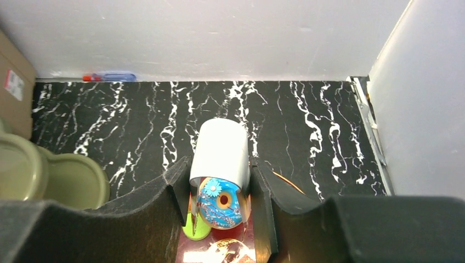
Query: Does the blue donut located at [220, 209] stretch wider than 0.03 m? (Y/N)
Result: N
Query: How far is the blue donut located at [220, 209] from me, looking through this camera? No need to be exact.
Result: roughly 12 cm
